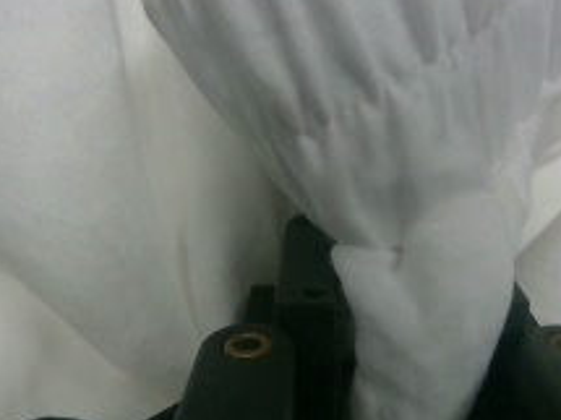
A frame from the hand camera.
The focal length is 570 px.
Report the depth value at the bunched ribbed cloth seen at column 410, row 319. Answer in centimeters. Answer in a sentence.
In camera coordinates, the bunched ribbed cloth seen at column 410, row 319 has a depth of 7.8 centimeters.

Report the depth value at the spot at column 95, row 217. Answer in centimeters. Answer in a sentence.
In camera coordinates, the spot at column 95, row 217 has a depth of 12.1 centimeters.

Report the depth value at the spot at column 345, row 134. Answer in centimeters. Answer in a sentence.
In camera coordinates, the spot at column 345, row 134 has a depth of 8.2 centimeters.

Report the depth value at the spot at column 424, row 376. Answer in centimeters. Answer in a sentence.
In camera coordinates, the spot at column 424, row 376 has a depth of 7.5 centimeters.

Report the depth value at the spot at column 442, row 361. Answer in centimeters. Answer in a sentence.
In camera coordinates, the spot at column 442, row 361 has a depth of 7.4 centimeters.

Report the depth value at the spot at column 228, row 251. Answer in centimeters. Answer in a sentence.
In camera coordinates, the spot at column 228, row 251 has a depth of 10.6 centimeters.

